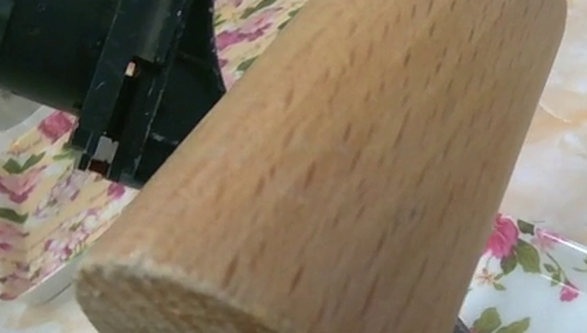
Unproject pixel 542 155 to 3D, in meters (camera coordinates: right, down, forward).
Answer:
(0.111, -0.006, 0.256)

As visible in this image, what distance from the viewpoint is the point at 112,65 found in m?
0.252

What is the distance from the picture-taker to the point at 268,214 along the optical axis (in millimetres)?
77

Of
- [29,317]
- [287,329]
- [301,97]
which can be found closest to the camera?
[287,329]

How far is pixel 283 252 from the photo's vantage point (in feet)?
0.242

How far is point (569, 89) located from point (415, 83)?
0.217 meters

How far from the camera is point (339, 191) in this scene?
8.0cm

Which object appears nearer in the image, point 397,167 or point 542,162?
point 397,167

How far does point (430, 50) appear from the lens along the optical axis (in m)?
0.099

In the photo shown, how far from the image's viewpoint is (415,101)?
9.2cm

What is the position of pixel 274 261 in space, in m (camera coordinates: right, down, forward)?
(-0.002, 0.012, 0.073)

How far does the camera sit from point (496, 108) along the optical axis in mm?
101

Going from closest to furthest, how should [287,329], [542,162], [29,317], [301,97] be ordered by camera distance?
[287,329] → [301,97] → [542,162] → [29,317]

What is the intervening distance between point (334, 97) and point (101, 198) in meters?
0.362

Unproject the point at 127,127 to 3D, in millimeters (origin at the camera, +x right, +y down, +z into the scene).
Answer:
(-66, -15, 260)

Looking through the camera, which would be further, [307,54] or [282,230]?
[307,54]

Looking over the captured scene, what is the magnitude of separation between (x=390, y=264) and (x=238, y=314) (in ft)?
0.071

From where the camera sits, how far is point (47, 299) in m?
0.377

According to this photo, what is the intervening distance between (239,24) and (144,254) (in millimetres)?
453

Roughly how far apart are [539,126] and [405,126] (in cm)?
20.7

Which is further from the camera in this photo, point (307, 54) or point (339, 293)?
point (307, 54)

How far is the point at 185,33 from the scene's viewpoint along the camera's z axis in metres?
0.271

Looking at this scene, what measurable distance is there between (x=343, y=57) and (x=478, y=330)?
14.9 centimetres
